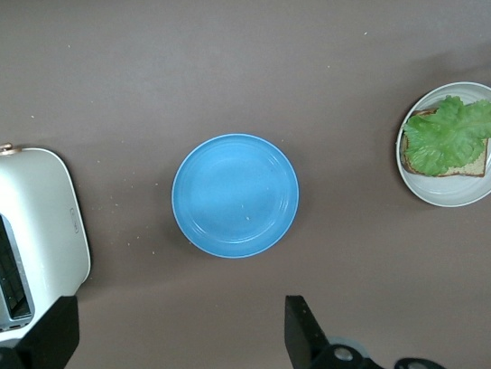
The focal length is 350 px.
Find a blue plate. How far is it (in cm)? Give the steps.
Pixel: (236, 195)
Edge pixels: (171, 196), (299, 196)
Apparent size = 299 - 171 = 128 px
Physical size ≈ 20.0 cm
Distance from the camera = focal length · physical size / apparent size = 350 · 20.0 / 128 = 54.7 cm
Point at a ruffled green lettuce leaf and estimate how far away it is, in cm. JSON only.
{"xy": [450, 130], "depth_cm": 53.1}
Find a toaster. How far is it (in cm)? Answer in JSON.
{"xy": [13, 212], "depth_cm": 39.3}
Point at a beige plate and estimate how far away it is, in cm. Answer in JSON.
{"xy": [456, 195], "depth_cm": 56.9}
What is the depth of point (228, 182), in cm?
55.6
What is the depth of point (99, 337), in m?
0.594
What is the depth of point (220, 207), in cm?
56.2
